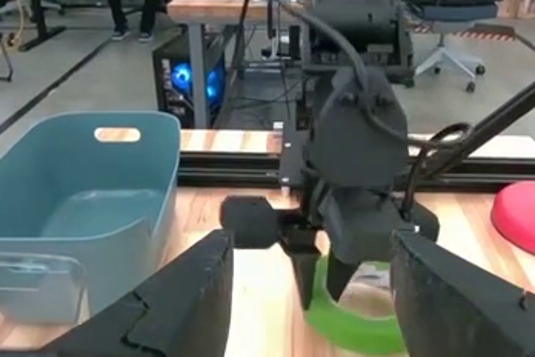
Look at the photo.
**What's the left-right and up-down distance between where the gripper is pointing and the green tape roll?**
right: 7.3cm, down: 23.2cm

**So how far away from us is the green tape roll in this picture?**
~43.0cm

